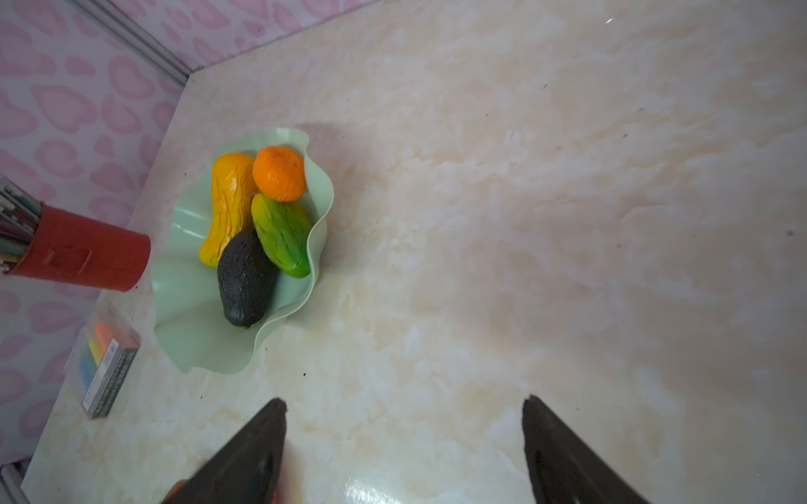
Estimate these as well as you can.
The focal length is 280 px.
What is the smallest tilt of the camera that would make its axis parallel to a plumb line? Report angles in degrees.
30 degrees

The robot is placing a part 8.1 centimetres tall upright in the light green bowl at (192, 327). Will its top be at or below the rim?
No

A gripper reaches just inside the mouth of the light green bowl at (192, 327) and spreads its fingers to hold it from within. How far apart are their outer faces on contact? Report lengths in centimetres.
20.8 centimetres

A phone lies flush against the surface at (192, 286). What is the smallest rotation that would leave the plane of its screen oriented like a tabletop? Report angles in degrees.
55 degrees

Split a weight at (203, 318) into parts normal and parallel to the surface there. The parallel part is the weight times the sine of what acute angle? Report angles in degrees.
61 degrees

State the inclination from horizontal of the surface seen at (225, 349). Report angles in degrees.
56 degrees

